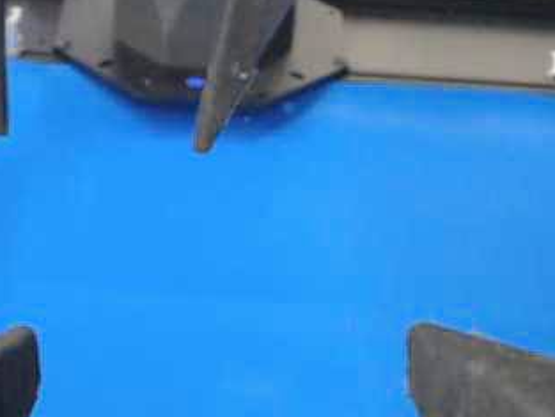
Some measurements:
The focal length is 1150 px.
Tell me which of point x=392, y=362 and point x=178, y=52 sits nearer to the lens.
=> point x=392, y=362
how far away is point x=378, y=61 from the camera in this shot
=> 80.0 cm
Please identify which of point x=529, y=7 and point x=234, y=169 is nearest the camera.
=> point x=234, y=169
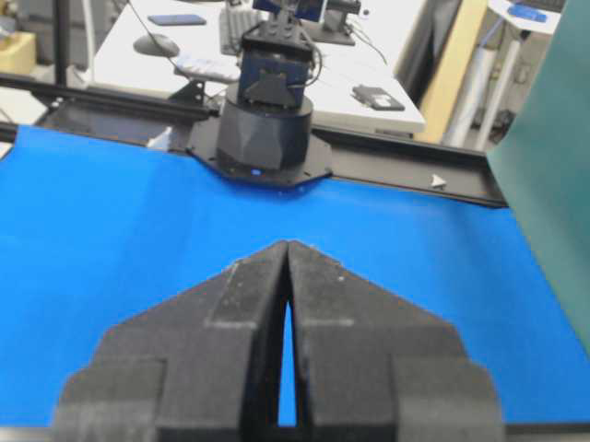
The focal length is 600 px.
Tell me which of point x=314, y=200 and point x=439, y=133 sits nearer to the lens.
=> point x=314, y=200
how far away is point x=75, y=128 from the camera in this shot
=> 80.9 cm
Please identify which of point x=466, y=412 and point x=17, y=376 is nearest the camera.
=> point x=466, y=412
